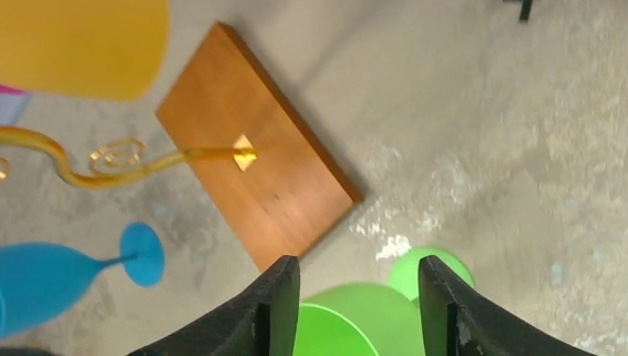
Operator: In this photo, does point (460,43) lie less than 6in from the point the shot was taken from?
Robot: no
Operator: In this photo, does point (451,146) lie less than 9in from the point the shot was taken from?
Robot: no
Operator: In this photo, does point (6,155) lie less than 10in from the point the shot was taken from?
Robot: no
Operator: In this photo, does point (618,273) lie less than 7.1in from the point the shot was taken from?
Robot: no
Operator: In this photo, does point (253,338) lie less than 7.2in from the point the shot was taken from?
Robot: yes
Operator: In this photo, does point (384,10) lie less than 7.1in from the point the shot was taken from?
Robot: no
